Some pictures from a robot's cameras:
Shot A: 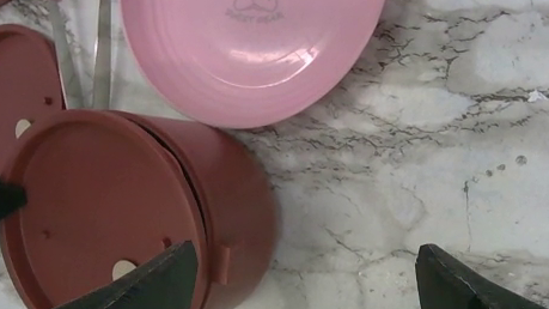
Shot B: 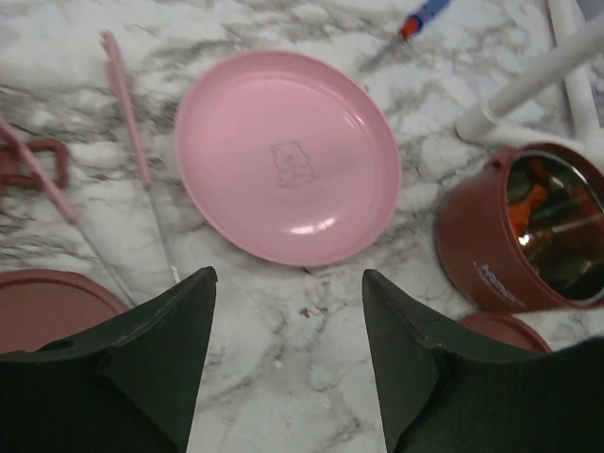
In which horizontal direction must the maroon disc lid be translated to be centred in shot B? Left.
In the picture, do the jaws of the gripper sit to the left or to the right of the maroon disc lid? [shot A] Right.
